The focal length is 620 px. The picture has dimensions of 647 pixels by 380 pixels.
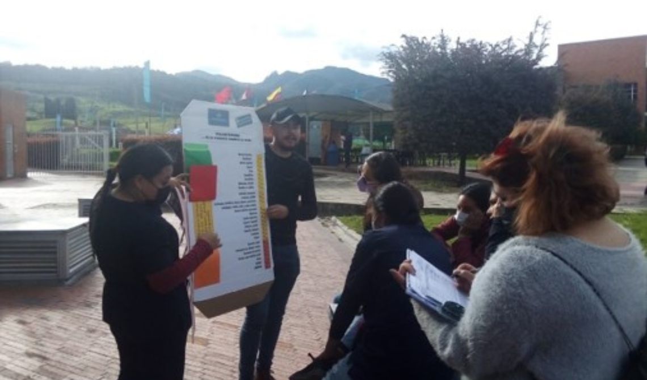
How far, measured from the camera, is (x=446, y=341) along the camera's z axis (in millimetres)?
1888

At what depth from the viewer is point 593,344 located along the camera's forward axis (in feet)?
5.42

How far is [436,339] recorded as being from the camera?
1.93 meters

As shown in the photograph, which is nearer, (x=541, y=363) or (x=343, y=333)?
(x=541, y=363)

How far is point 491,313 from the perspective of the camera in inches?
66.2

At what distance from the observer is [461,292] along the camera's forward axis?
2334mm

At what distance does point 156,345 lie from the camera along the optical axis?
9.02ft

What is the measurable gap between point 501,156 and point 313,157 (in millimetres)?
28447

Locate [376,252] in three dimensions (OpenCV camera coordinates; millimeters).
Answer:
(232, 274, 2703)

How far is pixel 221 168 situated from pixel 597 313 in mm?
2084

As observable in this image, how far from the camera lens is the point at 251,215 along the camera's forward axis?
3451 mm

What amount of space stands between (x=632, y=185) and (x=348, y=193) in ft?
35.0

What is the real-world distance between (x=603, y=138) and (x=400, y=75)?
19329 mm

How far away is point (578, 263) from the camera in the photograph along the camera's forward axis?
1655 mm

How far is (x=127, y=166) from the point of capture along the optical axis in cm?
272

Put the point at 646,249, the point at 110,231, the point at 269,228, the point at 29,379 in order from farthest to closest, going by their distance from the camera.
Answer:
the point at 646,249, the point at 29,379, the point at 269,228, the point at 110,231

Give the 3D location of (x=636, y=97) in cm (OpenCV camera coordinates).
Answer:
(2543, -754, 5025)

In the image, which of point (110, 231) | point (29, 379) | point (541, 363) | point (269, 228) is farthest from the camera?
point (29, 379)

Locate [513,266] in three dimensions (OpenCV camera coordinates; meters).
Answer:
(0.51, 0.21, 1.66)

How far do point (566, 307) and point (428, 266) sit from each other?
79 cm

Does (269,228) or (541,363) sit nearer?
(541,363)

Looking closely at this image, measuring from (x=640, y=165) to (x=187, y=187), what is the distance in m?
35.2

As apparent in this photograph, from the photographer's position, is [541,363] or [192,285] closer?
[541,363]
